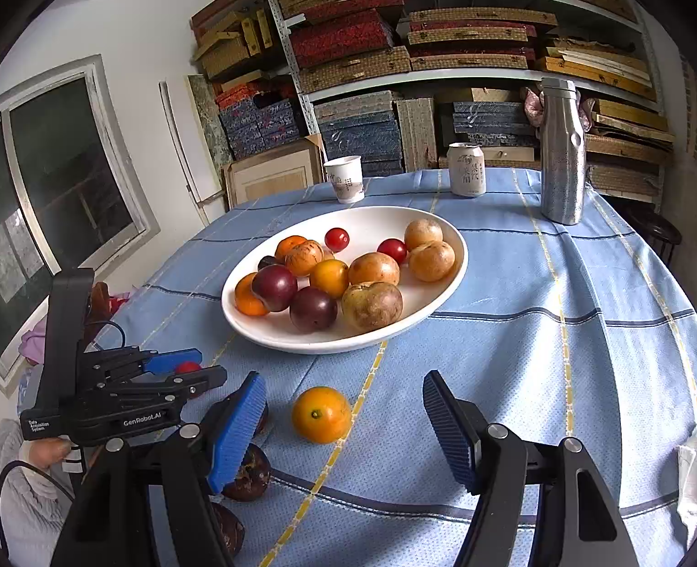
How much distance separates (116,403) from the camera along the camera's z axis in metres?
0.112

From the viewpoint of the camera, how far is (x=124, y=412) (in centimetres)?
11.0

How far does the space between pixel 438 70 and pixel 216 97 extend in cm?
130.4

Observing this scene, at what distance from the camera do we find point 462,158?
1.311ft

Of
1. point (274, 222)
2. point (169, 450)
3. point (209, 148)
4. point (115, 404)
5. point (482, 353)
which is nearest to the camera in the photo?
point (169, 450)

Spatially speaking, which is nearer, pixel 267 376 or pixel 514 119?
pixel 267 376

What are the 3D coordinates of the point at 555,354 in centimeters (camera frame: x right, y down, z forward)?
(15.5, 4.9, 16.3)

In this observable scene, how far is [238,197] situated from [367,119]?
33.37 inches

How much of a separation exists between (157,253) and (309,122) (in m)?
1.033

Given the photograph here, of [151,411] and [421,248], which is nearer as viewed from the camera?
[151,411]

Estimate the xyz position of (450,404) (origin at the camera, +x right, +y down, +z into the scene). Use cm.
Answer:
(3.6, 4.1, 8.6)

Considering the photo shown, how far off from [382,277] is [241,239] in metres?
0.378

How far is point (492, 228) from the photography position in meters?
0.335

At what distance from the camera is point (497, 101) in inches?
36.64

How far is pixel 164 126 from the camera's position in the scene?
1116 millimetres

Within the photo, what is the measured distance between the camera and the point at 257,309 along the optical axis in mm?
255

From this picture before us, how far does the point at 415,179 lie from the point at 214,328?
469mm

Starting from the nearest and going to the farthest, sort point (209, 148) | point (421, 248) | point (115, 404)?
1. point (115, 404)
2. point (421, 248)
3. point (209, 148)

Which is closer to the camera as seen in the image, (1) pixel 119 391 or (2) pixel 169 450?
(2) pixel 169 450

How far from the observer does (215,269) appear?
0.430 metres

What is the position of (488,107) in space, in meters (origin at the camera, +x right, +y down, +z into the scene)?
(0.621, -0.797, 0.957)

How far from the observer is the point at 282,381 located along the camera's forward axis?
212 millimetres

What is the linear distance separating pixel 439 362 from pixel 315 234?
25.1 centimetres
